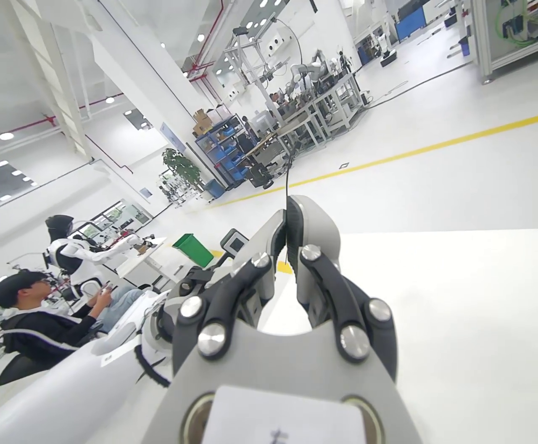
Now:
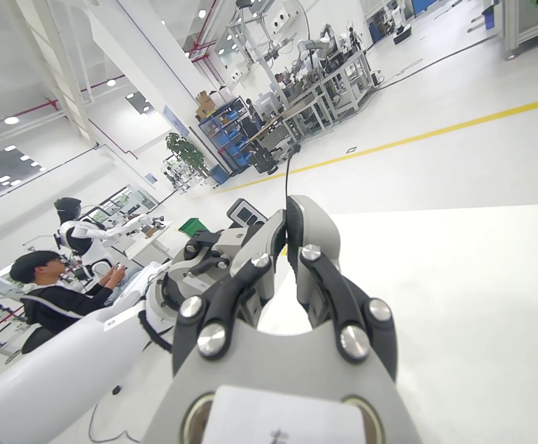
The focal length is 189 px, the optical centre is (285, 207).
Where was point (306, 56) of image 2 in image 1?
[299, 78]
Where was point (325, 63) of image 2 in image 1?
[317, 85]
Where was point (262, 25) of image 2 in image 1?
[257, 49]
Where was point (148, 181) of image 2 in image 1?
[143, 196]
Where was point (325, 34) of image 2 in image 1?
[316, 59]
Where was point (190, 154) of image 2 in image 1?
[186, 168]
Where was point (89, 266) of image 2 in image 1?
[77, 286]
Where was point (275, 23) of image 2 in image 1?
[270, 47]
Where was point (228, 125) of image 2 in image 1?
[224, 141]
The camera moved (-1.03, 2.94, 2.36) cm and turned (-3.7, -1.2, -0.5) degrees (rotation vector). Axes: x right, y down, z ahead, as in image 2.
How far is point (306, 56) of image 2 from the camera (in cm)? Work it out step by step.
In image 1: (299, 78)
Lens distortion: small
Without the rotation = (299, 78) rotated by (3.7, 1.2, 0.5) degrees = (305, 59)
Parallax in y = 59 - 56 = 3 px, too small to triangulate
Depth by eye ≈ 299.8 cm
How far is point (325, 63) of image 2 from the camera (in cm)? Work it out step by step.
In image 1: (317, 85)
Lens distortion: small
Without the rotation = (317, 85) rotated by (3.7, 1.2, 0.5) degrees = (324, 67)
Parallax in y = 67 - 63 = 4 px, too small to triangulate
Depth by eye ≈ 332.5 cm
